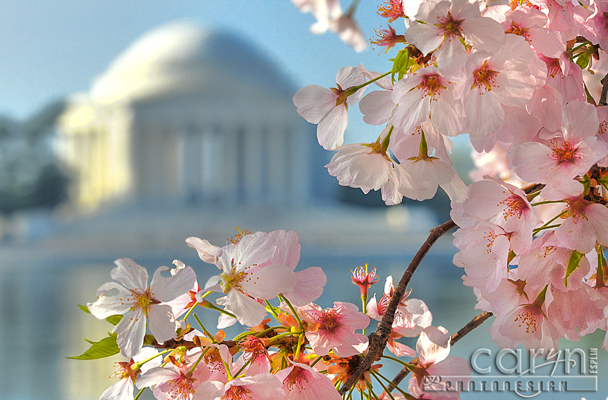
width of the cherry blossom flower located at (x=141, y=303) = 3.2 centimeters.
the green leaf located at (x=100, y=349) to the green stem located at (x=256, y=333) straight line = 5.5 centimeters.
